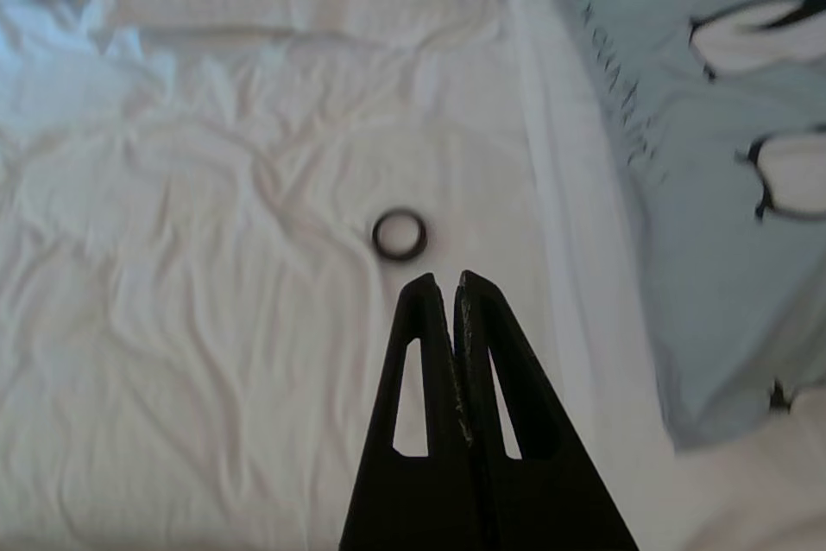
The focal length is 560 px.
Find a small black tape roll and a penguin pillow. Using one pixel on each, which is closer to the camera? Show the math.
Small black tape roll: at (400, 212), depth ≈ 57.2 cm
Penguin pillow: at (784, 100), depth ≈ 34.2 cm
Comparison: 34.2 < 57.2
Closer: penguin pillow
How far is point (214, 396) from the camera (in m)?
0.518
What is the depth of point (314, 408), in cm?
50.8
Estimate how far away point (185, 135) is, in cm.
64.2
